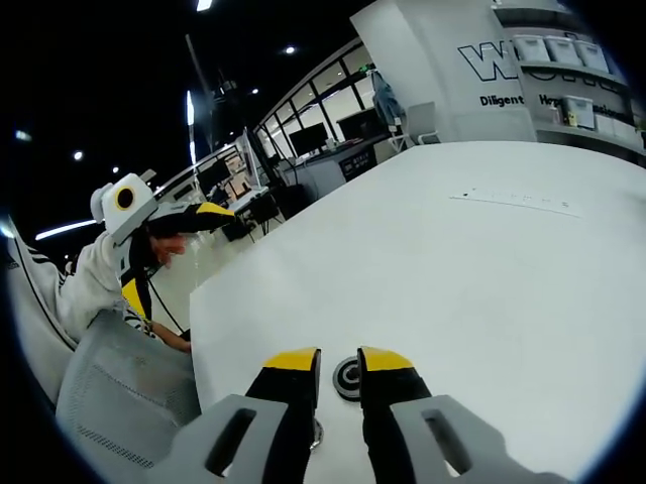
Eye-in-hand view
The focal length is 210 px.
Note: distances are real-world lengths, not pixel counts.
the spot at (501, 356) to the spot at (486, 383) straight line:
29 mm
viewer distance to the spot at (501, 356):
123 mm
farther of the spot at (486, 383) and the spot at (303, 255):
the spot at (303, 255)
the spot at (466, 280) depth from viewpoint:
211 mm
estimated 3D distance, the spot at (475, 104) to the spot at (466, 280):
2336 mm
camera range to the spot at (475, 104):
1436 mm
